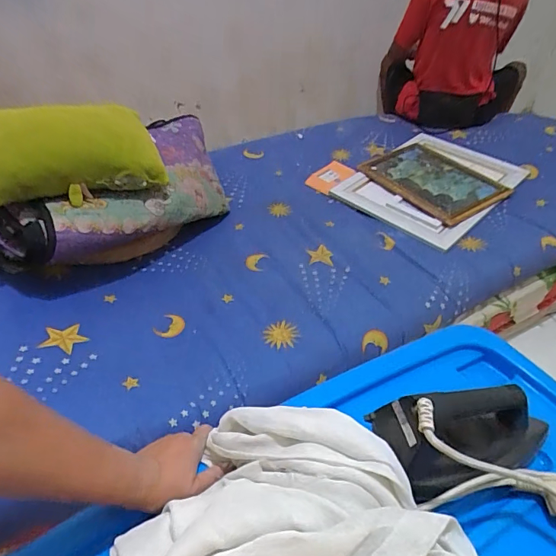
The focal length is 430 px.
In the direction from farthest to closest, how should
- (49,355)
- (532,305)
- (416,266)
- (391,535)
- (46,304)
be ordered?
(532,305) > (416,266) > (46,304) > (49,355) > (391,535)

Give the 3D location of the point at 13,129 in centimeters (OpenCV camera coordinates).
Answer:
(-49.5, -27.7, 79.6)

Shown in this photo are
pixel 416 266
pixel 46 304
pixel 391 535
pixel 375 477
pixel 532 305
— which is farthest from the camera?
pixel 532 305

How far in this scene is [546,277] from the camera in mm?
1084

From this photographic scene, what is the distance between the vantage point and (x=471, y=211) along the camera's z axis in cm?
116.8

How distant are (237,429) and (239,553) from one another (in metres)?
0.16

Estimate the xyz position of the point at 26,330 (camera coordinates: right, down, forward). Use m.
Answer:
(-0.535, 0.111, 0.903)

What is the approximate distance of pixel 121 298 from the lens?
0.91 meters

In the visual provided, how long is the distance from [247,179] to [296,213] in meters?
0.22

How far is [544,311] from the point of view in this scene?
123.9cm

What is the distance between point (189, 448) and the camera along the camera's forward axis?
495 millimetres

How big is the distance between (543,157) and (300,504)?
53.08 inches

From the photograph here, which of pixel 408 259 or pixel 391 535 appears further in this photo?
pixel 408 259

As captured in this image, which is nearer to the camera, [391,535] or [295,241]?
[391,535]

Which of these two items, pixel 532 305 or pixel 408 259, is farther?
pixel 532 305

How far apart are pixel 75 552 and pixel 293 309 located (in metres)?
0.58

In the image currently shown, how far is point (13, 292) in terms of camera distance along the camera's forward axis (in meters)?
0.88

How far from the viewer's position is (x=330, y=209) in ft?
3.95

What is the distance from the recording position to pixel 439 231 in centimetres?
112.7

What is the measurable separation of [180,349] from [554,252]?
37.30 inches

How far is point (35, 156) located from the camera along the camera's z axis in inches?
32.03

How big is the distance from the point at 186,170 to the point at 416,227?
616 millimetres

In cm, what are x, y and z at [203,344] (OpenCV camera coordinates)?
(-15.2, 13.6, 86.8)
